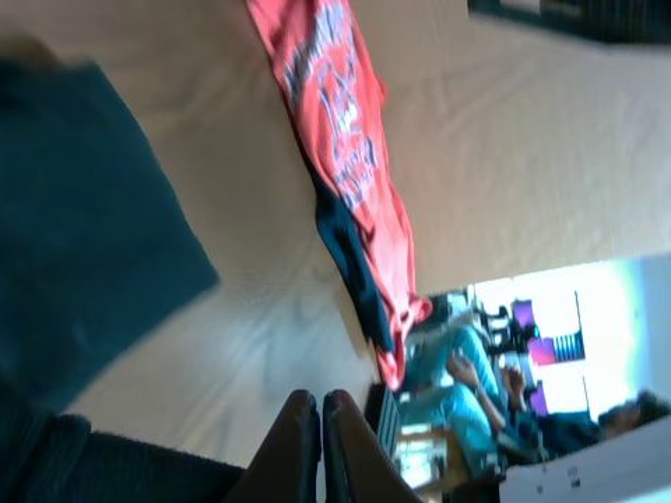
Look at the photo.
- What distance separates the spot at (436, 352) from the camera, in mm? Just the number.
= 2121
- Work out how far the spot at (203, 211) is from the camera's viewpoint. (in mm) Just the number.
= 326
- Please report the distance between the lens and the spot at (274, 341). (in mm) Just the number.
= 386
- Let me know the depth of the spot at (619, 182). (in mm) Just the number.
= 769
- Does the spot at (399, 192) lie farther from the camera than the spot at (449, 44)?
= Yes.
- Could you work out the distance between the spot at (449, 44) and the spot at (619, 182), in mm? Just the number.
= 367
- Distance of the spot at (477, 398) from the lens, in mm? Just the number.
= 1856
